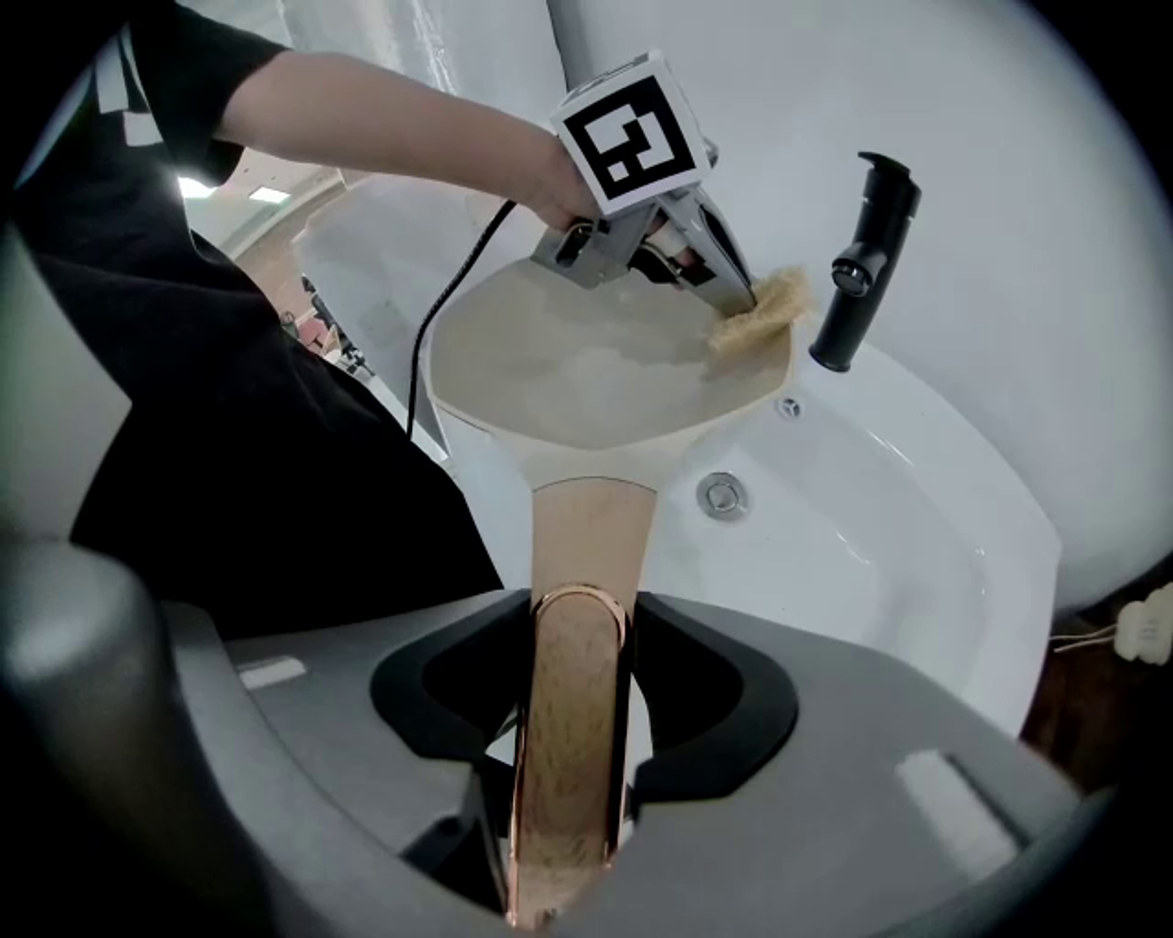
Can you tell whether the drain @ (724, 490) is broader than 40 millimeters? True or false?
True

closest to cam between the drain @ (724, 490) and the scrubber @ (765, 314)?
That's the scrubber.

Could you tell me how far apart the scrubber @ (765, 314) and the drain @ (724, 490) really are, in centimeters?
It's about 17.2 centimeters.

